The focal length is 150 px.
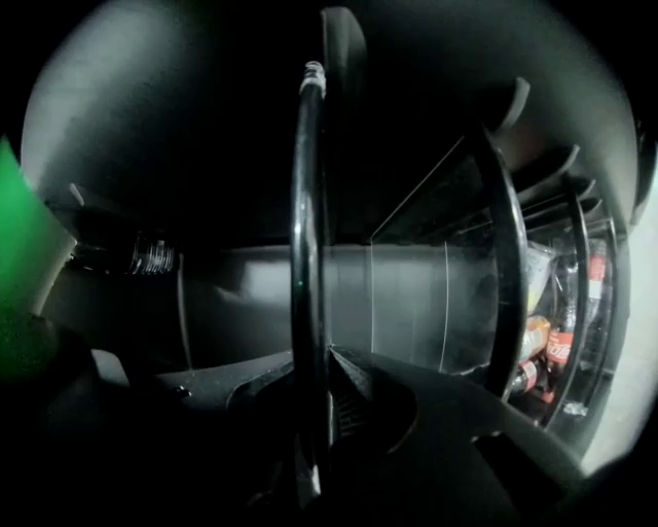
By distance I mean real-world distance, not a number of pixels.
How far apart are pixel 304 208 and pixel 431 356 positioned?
34.6 cm

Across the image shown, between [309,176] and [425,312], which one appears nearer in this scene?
[309,176]

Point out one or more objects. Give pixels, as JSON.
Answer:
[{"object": "wire shelf", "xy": [306, 207]}]

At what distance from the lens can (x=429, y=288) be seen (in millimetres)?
254

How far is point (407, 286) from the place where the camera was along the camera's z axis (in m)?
0.25

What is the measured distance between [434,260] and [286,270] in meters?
0.27

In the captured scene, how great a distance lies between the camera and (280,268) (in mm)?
258

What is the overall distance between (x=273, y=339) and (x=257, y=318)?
4.7 cm

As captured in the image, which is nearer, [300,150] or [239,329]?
[300,150]

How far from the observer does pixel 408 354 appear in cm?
24.6

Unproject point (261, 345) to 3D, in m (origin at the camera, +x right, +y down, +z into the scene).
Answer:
(-0.121, 0.145, 0.249)

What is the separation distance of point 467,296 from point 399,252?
0.597 ft

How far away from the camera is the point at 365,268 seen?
0.26m

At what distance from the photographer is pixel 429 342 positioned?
9.78 inches

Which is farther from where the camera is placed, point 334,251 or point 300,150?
point 334,251

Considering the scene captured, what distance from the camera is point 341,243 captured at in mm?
260

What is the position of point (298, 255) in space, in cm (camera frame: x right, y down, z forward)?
(-1.3, -0.4, 6.4)

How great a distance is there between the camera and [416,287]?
254 millimetres
